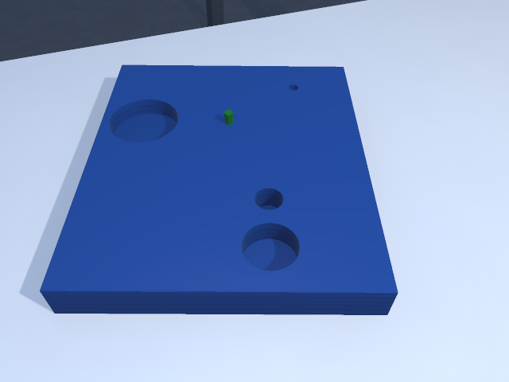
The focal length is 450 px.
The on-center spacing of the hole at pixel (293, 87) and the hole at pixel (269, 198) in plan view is 11.6cm.
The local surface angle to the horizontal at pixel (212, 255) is 0 degrees.
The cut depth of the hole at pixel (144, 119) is 1.3cm.
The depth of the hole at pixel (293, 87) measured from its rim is 0.4cm.
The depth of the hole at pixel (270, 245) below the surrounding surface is 1.5cm.
